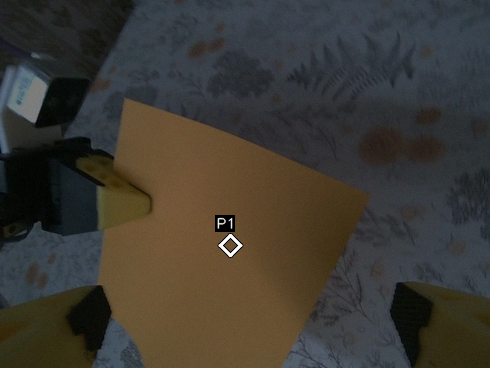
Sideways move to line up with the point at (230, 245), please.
left by 12 mm

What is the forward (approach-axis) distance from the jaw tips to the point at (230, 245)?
95 mm

